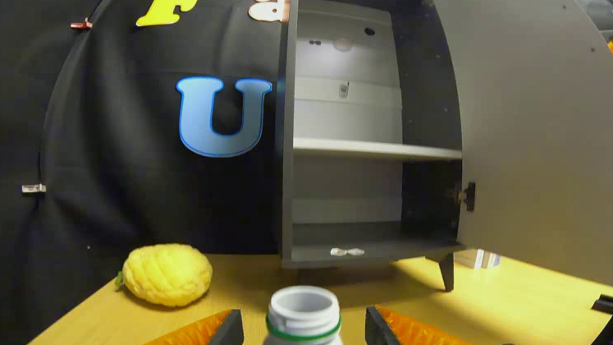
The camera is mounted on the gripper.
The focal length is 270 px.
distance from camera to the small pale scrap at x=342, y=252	0.45 m.
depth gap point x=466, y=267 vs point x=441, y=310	0.20 m.
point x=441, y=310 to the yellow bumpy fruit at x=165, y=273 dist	0.53 m.
